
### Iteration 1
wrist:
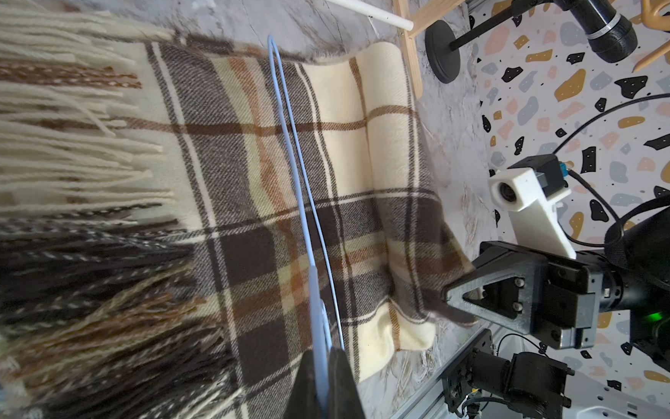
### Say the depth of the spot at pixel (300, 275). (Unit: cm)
Roughly 24.5 cm


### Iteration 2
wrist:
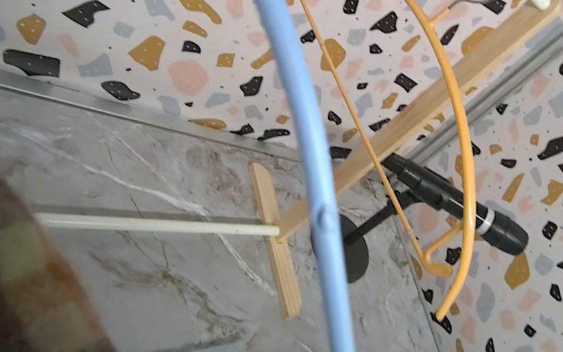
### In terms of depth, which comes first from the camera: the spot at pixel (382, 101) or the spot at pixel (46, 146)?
The spot at pixel (46, 146)

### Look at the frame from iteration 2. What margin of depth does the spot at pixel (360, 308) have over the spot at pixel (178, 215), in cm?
Roughly 9.3 cm

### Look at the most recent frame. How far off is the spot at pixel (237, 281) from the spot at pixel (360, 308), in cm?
Roughly 20.8 cm

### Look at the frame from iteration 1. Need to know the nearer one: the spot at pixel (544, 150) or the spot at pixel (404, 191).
The spot at pixel (404, 191)

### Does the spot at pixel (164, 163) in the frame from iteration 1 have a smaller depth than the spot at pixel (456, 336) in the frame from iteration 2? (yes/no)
Yes

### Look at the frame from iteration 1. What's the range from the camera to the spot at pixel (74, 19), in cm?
Roughly 16.6 cm

